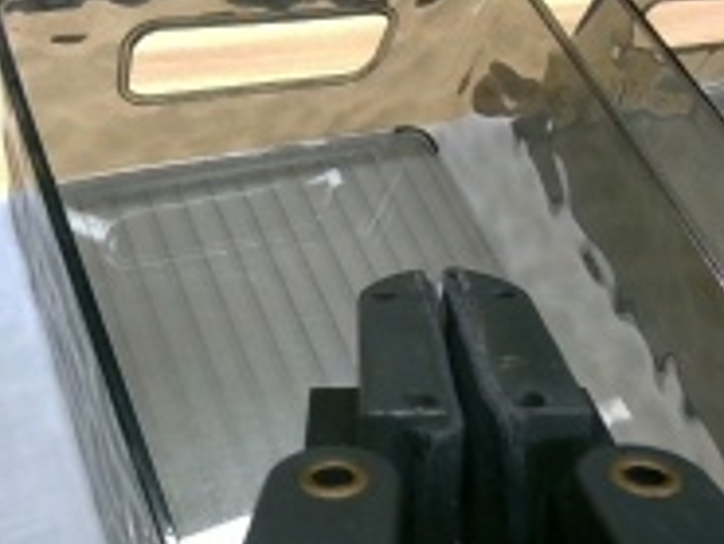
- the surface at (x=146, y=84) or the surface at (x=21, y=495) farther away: the surface at (x=146, y=84)
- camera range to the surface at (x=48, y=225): 0.175m
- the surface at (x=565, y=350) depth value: 0.274m
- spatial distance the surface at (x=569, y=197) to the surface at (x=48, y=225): 0.155m
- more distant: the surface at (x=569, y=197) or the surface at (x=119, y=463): the surface at (x=569, y=197)
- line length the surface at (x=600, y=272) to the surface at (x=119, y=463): 0.154m
